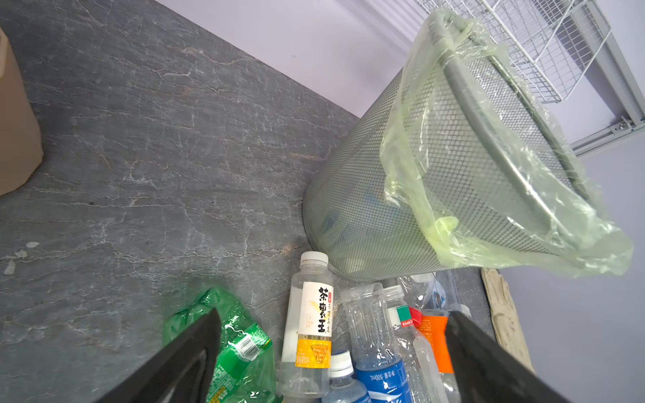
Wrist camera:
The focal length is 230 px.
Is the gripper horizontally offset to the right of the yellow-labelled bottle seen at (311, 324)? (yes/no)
Yes
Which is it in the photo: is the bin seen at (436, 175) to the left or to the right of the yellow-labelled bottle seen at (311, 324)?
Right
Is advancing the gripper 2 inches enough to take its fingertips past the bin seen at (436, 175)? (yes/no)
No
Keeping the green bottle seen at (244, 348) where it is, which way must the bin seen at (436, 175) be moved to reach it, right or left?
Left
